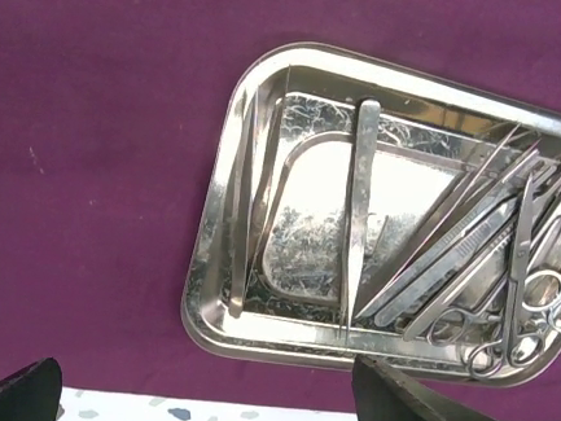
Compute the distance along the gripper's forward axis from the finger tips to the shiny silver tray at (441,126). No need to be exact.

That'd be 143 millimeters.

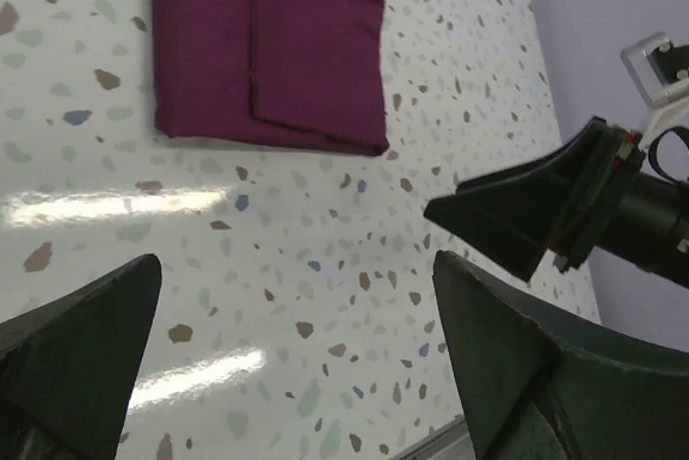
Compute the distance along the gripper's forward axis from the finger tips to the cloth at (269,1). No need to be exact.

That'd be 328 millimeters.

